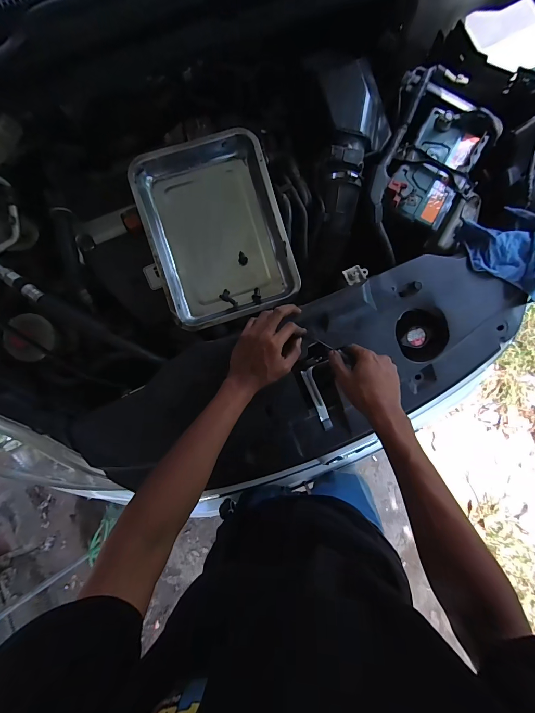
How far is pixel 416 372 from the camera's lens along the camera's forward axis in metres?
0.618

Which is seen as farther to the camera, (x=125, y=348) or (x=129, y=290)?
(x=129, y=290)

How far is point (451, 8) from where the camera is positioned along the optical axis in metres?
0.616

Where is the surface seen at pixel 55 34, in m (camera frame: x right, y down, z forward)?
(-0.322, -0.489, 0.474)

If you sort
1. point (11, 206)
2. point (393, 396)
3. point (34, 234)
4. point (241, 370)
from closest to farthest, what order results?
point (393, 396)
point (241, 370)
point (11, 206)
point (34, 234)

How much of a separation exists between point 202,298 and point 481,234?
1.837 feet

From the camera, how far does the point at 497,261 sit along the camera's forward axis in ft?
1.913

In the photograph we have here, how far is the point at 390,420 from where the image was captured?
0.434 m

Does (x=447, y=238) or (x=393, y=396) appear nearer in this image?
(x=393, y=396)

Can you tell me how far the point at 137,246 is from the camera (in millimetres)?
657

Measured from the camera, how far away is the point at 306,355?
0.579 metres

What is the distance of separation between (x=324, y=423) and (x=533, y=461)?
1.638 meters

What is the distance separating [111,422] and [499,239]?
80.8 cm

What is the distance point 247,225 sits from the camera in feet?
2.164

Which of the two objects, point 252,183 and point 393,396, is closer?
point 393,396

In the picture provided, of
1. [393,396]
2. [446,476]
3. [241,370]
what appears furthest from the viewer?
[446,476]

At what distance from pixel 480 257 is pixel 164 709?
0.740 metres

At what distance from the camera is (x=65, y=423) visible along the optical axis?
1.862ft

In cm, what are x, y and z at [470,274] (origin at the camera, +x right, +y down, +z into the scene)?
(38.4, -15.5, 59.1)

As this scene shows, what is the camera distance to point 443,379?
0.613 metres

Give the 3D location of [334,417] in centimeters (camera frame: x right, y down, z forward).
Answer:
(13.0, 11.8, 60.6)

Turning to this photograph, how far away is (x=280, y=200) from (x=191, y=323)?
317mm

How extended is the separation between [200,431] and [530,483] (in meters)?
1.886
